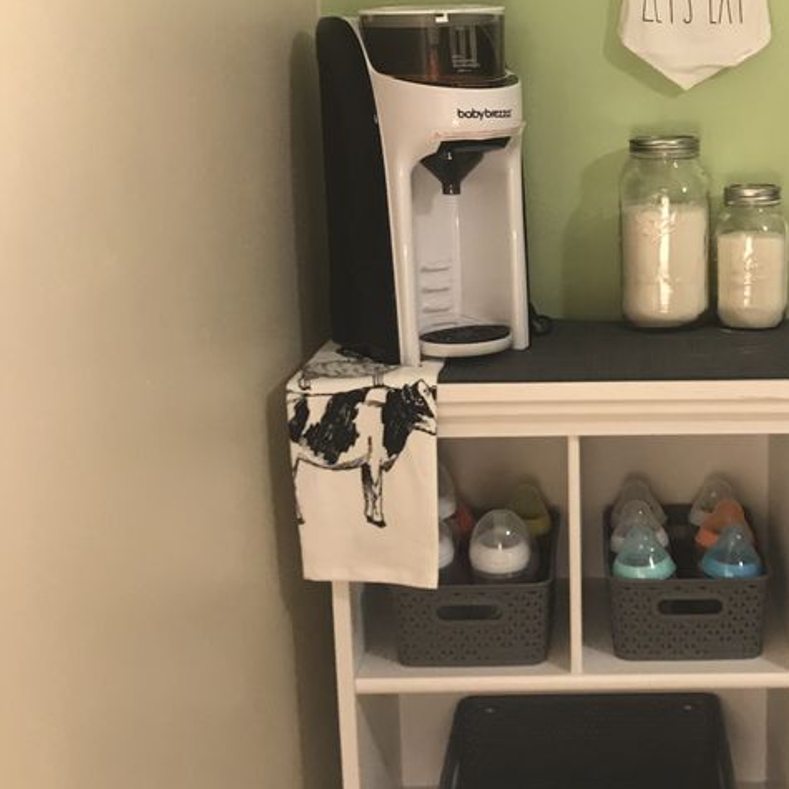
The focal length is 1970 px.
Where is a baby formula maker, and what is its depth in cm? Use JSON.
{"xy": [424, 183], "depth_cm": 218.0}
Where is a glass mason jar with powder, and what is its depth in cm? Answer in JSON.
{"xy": [665, 233], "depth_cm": 219.0}
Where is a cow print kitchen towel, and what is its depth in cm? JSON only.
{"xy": [364, 469], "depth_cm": 202.9}
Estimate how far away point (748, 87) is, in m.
2.271
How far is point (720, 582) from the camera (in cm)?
211.8
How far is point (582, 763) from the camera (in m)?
2.382
